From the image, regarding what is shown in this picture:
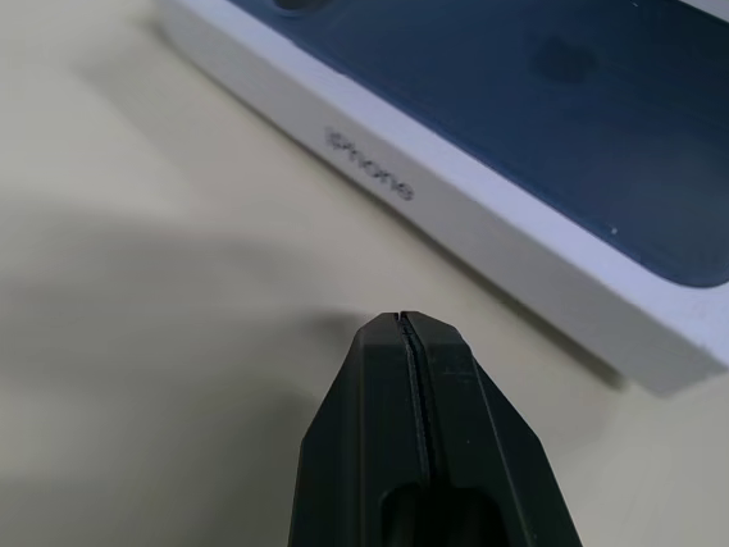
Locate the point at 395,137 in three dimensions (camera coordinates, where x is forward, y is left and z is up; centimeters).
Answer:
(10.6, -0.6, 2.9)

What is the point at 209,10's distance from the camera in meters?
0.124

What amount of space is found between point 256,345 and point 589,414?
7.7cm

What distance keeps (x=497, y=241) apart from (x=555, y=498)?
57 millimetres

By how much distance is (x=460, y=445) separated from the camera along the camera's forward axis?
0.198 ft

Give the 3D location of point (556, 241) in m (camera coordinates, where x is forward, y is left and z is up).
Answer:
(0.095, -0.036, 0.006)

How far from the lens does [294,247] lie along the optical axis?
12.3cm

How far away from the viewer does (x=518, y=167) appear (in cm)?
10.4

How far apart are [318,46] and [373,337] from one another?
76mm

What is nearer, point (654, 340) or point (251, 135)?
point (654, 340)

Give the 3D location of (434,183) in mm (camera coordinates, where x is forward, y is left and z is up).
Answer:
(105, -15, 19)

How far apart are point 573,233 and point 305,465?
65 millimetres

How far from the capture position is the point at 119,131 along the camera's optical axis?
0.433ft

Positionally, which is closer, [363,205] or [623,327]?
[623,327]

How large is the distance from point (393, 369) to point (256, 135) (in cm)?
8.9

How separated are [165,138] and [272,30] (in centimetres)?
4.0

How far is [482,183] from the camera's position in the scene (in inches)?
3.95

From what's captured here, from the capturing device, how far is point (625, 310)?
93 mm

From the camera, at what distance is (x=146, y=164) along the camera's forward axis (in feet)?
0.422

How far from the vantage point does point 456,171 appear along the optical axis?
10.2 cm

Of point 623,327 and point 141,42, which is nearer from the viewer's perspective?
point 623,327
